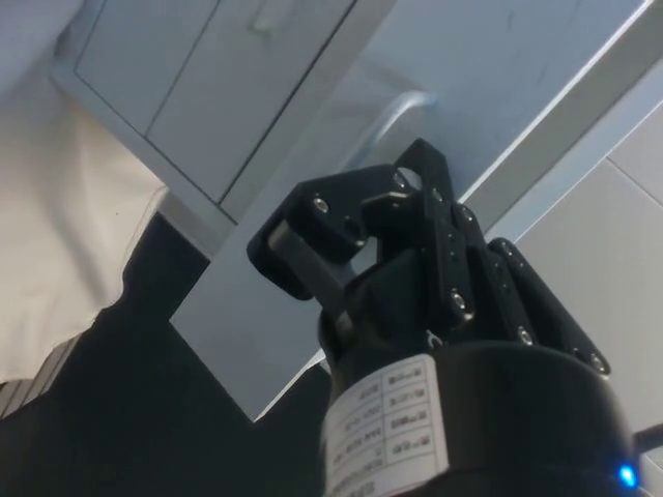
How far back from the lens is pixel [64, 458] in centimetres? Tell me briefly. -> 104.3 cm or so.
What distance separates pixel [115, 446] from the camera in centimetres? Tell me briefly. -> I'd estimate 107.7 cm.
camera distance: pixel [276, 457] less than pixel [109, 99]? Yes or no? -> No.
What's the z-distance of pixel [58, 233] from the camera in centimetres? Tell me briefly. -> Depth: 68.3 cm.
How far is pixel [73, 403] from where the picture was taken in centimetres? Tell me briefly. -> 108.8 cm or so.
